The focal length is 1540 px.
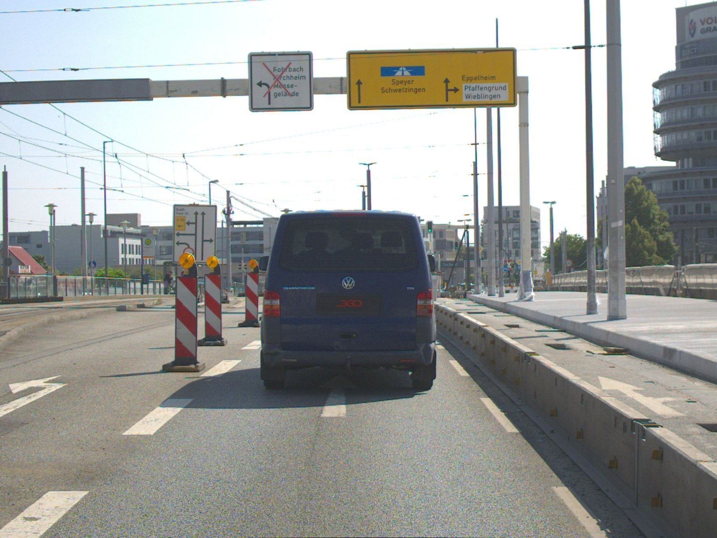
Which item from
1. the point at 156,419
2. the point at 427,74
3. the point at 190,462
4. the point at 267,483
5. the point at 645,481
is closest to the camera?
the point at 645,481

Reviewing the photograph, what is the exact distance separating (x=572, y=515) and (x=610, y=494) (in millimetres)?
748

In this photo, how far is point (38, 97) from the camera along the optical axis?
2091 inches

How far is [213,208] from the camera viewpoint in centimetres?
5273

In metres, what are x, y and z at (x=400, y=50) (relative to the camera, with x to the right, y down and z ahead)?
(1.46, -7.44, 52.61)

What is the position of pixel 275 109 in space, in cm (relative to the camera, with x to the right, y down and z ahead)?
(-286, -546, 5285)

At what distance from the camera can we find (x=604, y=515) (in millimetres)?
8893

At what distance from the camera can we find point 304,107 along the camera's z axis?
173ft

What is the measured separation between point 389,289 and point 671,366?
7273 mm

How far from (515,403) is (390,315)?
1.52 m

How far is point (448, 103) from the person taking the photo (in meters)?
52.6

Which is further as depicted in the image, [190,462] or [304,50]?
[304,50]

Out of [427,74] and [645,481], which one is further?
[427,74]

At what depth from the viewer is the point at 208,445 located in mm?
11834

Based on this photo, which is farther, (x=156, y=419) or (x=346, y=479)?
(x=156, y=419)

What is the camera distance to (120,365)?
66.5 feet

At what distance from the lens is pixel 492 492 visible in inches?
376

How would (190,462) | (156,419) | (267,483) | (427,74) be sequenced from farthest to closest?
(427,74), (156,419), (190,462), (267,483)

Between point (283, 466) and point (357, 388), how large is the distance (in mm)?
6197

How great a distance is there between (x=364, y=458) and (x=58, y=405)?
4741 millimetres

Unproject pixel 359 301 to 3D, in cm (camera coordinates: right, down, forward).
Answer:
(0, 32, 1541)

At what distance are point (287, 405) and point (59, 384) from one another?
3465mm

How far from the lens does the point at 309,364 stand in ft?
50.3
